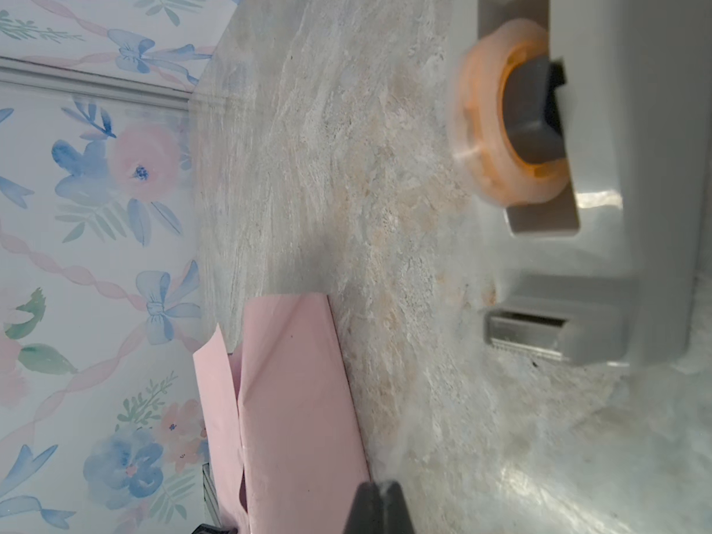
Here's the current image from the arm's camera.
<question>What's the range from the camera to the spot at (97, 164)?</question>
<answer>About 774 millimeters.</answer>
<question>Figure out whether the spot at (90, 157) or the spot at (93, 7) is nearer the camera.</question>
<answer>The spot at (93, 7), by the look of it.</answer>
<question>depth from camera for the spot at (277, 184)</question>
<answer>The spot at (277, 184) sits about 395 millimeters away.</answer>
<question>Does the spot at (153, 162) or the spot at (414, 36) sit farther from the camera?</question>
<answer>the spot at (153, 162)</answer>
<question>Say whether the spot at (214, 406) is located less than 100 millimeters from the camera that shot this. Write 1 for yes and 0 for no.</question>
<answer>0</answer>
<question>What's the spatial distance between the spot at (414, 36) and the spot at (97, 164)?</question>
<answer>About 765 millimeters apart.</answer>
